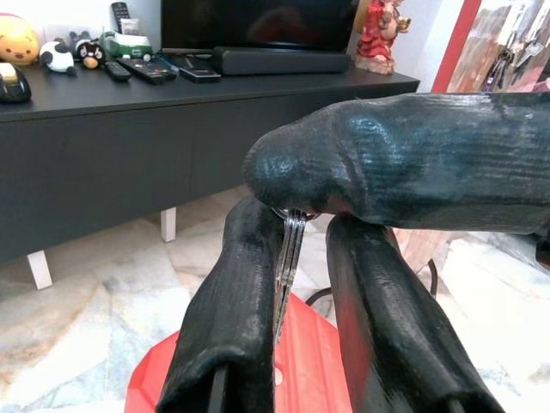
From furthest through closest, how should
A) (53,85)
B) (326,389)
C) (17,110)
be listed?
(53,85)
(17,110)
(326,389)

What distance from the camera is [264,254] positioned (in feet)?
0.24

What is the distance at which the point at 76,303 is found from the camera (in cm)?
97.5

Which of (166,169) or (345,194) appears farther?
(166,169)

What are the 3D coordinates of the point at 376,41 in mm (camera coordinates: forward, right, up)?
(1758, 510, 853)

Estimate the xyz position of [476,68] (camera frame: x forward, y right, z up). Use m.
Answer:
(0.511, 0.297, 0.209)

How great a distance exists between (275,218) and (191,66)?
1136mm

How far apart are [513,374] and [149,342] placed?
3.628 feet

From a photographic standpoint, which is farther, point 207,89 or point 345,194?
point 207,89

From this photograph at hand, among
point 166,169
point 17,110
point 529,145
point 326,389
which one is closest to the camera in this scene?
point 529,145

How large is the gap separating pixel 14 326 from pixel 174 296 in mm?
401

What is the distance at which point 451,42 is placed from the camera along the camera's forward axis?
1.435ft

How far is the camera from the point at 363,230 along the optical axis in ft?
0.26

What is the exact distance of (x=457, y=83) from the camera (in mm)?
476

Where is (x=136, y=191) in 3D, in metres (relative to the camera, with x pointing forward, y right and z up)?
(0.929, -0.379, 0.046)

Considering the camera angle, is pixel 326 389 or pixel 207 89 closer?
pixel 326 389

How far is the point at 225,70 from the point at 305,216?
1.17m

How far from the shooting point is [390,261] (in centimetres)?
7.0

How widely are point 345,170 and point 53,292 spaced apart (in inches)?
45.57

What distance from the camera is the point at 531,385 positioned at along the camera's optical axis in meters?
1.06

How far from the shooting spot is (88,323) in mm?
933

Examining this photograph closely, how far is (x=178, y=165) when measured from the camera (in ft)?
3.24

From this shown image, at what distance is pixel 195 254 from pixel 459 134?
3.993 ft
